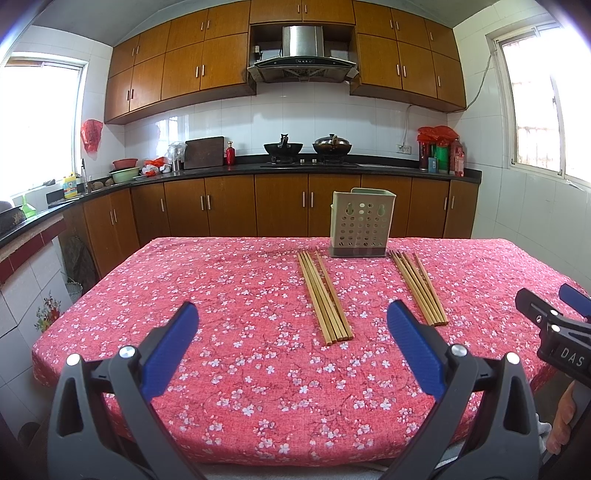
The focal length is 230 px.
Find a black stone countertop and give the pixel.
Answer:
(388, 163)

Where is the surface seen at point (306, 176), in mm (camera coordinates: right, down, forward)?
(82, -448, 1535)

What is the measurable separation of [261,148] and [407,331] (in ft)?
7.046

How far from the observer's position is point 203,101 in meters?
1.790

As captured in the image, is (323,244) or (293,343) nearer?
(293,343)

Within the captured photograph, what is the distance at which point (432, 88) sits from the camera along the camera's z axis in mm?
1396

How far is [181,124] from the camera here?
191.4cm

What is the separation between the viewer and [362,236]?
47.3 centimetres

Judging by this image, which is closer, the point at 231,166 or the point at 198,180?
the point at 198,180

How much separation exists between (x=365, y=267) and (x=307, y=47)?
6.255 ft

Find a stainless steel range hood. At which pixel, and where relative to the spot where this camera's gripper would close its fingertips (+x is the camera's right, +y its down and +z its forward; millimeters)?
(303, 52), offset (76, -1595, 1263)

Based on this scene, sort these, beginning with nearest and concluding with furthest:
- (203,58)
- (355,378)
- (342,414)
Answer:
(342,414)
(355,378)
(203,58)

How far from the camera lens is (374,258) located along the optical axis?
1.578ft

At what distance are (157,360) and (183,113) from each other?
2511mm

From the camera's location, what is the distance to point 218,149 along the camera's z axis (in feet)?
6.372

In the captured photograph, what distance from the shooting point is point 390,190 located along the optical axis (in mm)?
1555

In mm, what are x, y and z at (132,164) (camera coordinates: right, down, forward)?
(-1705, -805, 1854)

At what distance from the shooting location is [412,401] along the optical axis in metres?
0.163

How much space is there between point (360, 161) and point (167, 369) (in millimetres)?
2222
